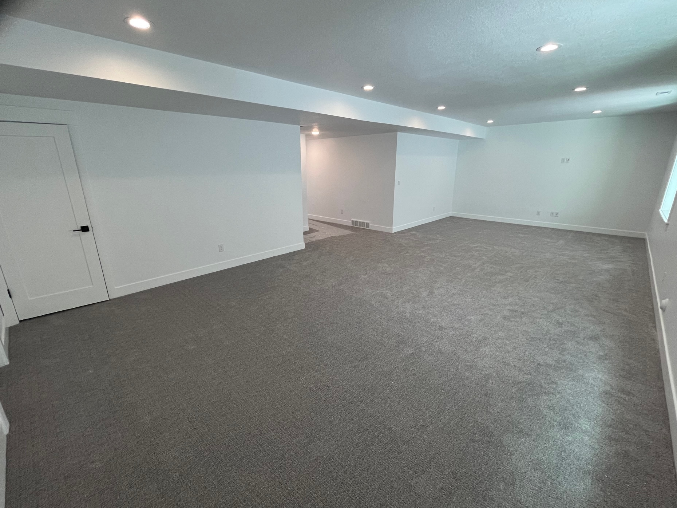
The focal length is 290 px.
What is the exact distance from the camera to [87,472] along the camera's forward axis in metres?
1.55

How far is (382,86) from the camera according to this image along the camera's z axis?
3.74 meters

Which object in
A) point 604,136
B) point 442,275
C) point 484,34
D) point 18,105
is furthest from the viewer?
point 604,136

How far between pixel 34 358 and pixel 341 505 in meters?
2.87

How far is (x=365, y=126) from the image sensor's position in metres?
5.30

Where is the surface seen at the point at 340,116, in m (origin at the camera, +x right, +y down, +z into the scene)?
(0.02, -1.97, 4.18)

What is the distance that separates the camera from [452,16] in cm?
198

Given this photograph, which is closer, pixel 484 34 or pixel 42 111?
pixel 484 34

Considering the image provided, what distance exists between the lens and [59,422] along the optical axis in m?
1.85

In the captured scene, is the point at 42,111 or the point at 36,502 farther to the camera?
the point at 42,111

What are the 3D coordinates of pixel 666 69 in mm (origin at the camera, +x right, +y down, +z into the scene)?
(3394, -1904, 3093)

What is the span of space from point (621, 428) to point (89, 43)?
15.0 feet

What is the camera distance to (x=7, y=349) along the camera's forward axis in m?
2.58

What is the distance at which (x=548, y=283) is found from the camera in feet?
13.3

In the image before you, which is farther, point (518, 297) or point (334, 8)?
point (518, 297)

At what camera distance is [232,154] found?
4.29 meters

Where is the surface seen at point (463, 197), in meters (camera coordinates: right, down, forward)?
(3.72, -1.66, 8.76)

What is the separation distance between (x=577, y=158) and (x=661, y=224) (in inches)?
119

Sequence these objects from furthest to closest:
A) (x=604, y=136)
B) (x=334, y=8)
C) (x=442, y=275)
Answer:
(x=604, y=136)
(x=442, y=275)
(x=334, y=8)

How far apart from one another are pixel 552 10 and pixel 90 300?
5.12 metres

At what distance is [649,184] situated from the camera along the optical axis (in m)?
6.22

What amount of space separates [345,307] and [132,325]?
7.41ft

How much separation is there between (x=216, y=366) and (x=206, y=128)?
10.4ft
